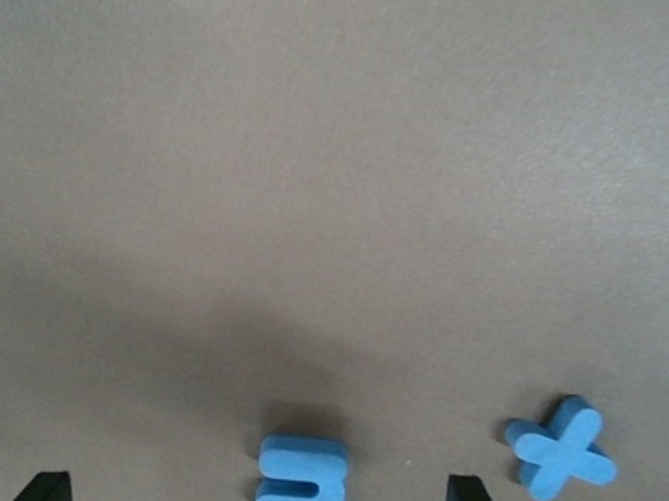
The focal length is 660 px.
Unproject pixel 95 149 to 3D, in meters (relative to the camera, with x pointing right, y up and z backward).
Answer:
(-0.059, 0.025, -0.159)

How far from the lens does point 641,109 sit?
0.165m

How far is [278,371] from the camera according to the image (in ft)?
0.578

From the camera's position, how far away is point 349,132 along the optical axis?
162mm

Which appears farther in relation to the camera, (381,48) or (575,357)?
(575,357)

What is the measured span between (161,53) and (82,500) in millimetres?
125

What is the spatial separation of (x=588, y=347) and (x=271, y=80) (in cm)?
10.9

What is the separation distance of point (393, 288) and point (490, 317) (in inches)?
1.07

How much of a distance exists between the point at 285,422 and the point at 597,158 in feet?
0.350

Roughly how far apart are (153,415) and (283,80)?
96 millimetres

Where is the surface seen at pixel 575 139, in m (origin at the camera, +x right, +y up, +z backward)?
(0.059, 0.027, -0.166)

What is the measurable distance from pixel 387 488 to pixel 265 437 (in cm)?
3.8

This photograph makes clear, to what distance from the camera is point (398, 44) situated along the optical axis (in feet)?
0.519

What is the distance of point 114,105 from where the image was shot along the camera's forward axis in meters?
0.157

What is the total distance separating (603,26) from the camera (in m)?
0.160

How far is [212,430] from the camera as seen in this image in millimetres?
179

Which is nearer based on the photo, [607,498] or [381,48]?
[381,48]

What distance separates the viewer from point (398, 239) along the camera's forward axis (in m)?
0.169

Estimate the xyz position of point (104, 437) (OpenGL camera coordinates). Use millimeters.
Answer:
(-64, -52, -178)

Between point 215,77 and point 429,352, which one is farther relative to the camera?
point 429,352

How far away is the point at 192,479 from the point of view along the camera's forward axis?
0.182m
